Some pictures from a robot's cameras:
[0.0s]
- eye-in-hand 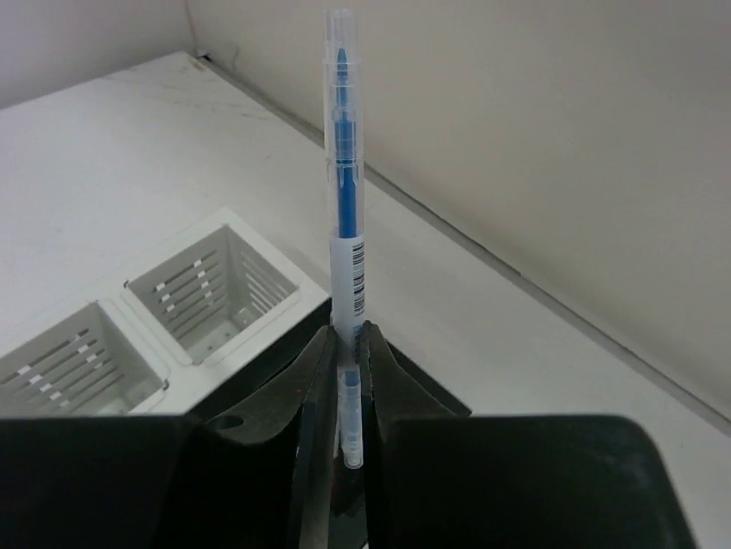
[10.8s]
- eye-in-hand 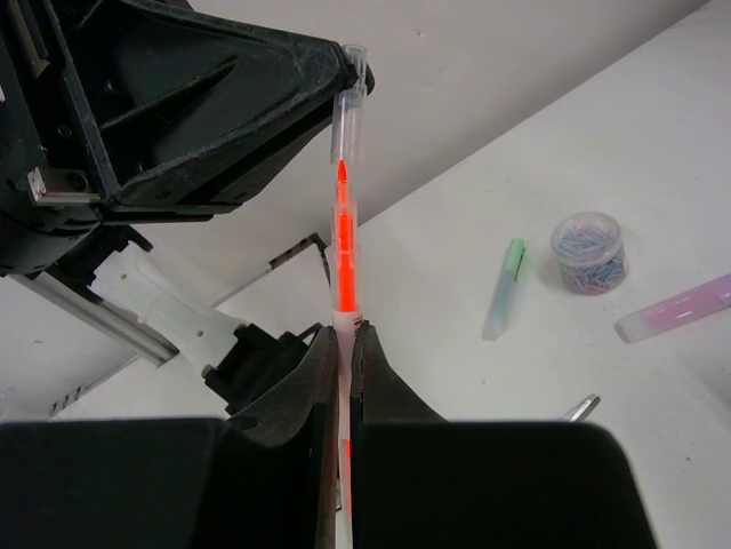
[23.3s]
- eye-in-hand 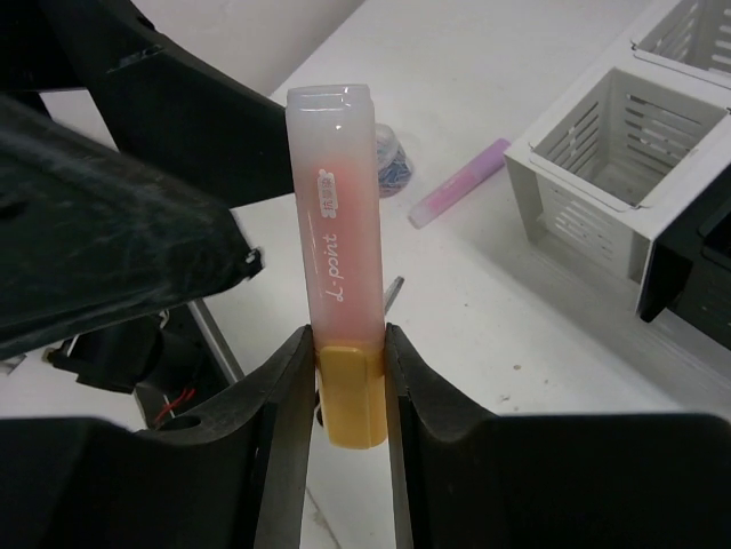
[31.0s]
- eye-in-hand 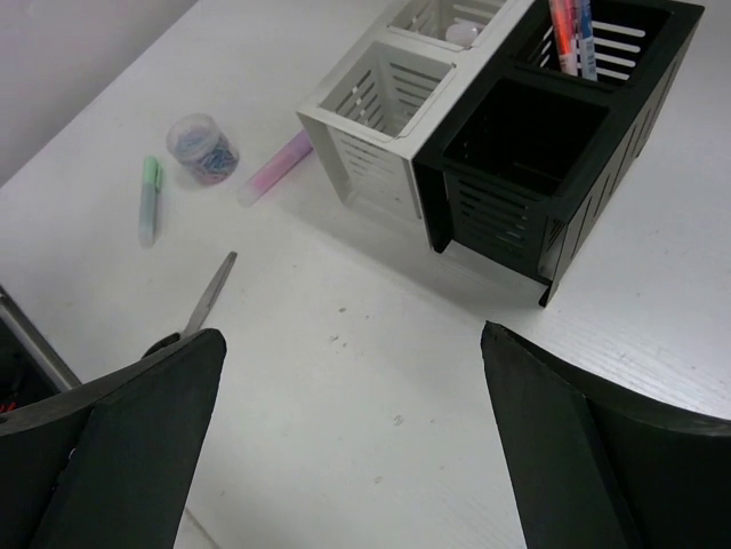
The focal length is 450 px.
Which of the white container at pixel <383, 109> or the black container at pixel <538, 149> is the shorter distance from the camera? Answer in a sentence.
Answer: The nearer to the camera, of the white container at pixel <383, 109> and the black container at pixel <538, 149>, is the black container.
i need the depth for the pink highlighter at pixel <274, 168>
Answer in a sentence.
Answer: From where the picture was taken, the pink highlighter at pixel <274, 168> is about 48.0 centimetres away.
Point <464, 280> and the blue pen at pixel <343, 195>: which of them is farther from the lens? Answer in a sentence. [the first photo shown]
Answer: Comparing how far point <464, 280> and the blue pen at pixel <343, 195> are from the camera, the farther is point <464, 280>.
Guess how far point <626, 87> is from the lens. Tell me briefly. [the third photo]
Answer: Point <626, 87> appears at a camera distance of 28.7 centimetres.
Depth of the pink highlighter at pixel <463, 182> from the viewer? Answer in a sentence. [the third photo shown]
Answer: The picture puts the pink highlighter at pixel <463, 182> at a depth of 44.0 centimetres.
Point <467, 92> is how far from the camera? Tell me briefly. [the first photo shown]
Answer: The distance between the lens and point <467, 92> is 41.4 centimetres.
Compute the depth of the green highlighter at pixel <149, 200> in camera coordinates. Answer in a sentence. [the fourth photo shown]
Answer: From the lens, the green highlighter at pixel <149, 200> is about 51.0 centimetres away.
